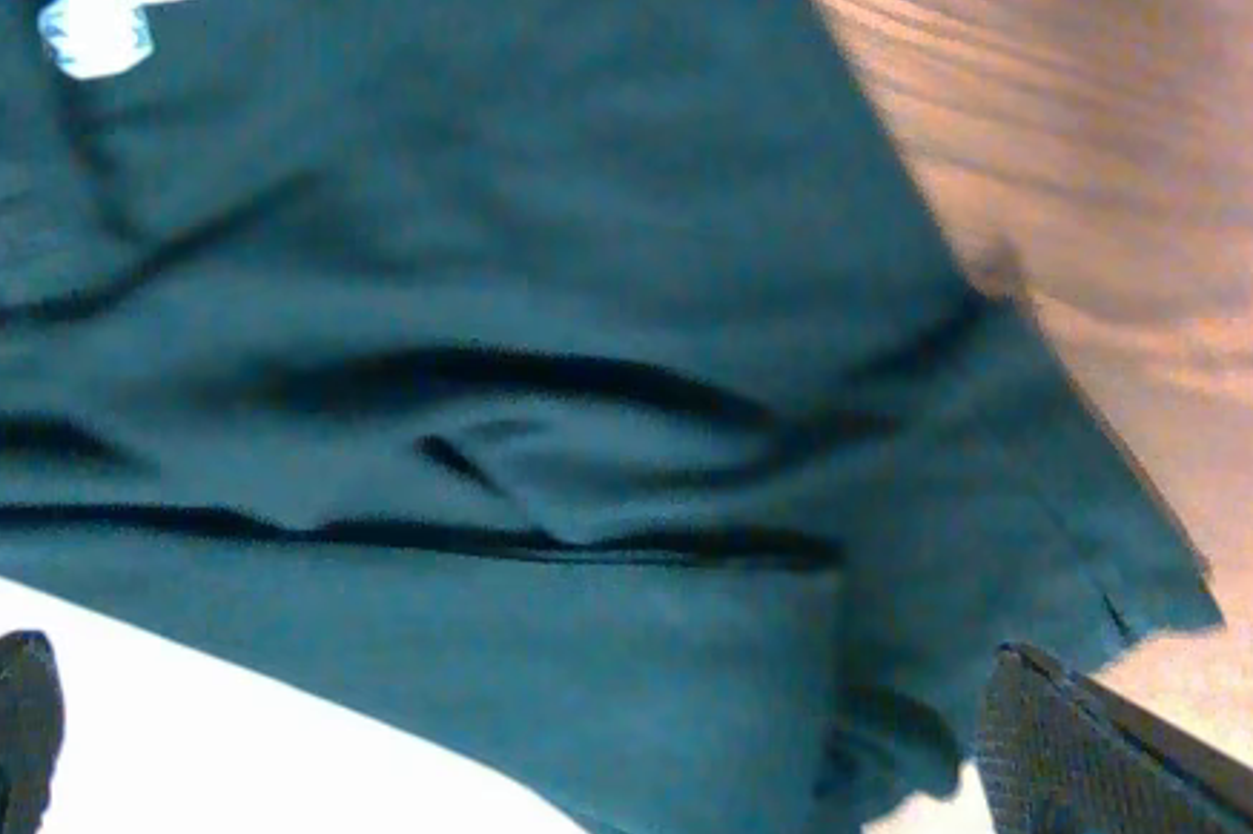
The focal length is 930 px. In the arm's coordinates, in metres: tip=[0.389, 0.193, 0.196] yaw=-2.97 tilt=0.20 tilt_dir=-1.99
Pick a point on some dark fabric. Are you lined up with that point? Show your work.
Dark fabric: pixel (408, 342)
Where the gripper would land: (451, 311)
Offset right in the picture ≈ -0.014 m
Offset up in the picture ≈ -0.010 m
Picture right, in the arm's axes = (cos(yaw), sin(yaw)) = (cos(-2.97), sin(-2.97)) = (-0.985, -0.171)
Picture up, in the arm's axes = (-sin(yaw), cos(yaw)) = (0.171, -0.985)
Move = offset right × picture right + offset up × picture up = -0.014 × (-0.985, -0.171) + (-0.010) × (0.171, -0.985) = (0.012, 0.012) m
New position = tip + move = (0.389, 0.193) + (0.012, 0.012) = (0.401, 0.205) m
Distance to move = √(0.012² + 0.012²) = 0.017 m
Lined up (within 0.02 m)? 0.017 < 0.02, so yes
